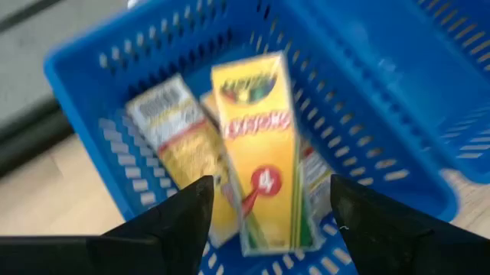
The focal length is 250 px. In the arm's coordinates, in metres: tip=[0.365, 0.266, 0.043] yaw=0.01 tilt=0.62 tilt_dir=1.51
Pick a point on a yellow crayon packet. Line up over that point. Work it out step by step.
Yellow crayon packet: at (260, 153)
Going straight down, the gripper lands at: (261, 189)
Error right in the image ≈ -0.003 m
Error up in the image ≈ 0.014 m
Image right, in the arm's axes = (cos(yaw), sin(yaw)) = (cos(0.01), sin(0.01)) = (1.000, 0.010)
Image up, in the arm's axes = (-sin(yaw), cos(yaw)) = (-0.010, 1.000)
Move = error right × image right + error up × image up = -0.003 × (1.000, 0.010) + 0.014 × (-0.010, 1.000) = (-0.003, 0.014) m
Target = tip + move = (0.365, 0.266) + (-0.003, 0.014) = (0.362, 0.280) m
Distance to move = √((-0.003)² + 0.014²) = 0.014 m
Lined up to begin with (within 0.02 m)? 0.014 < 0.02, so yes
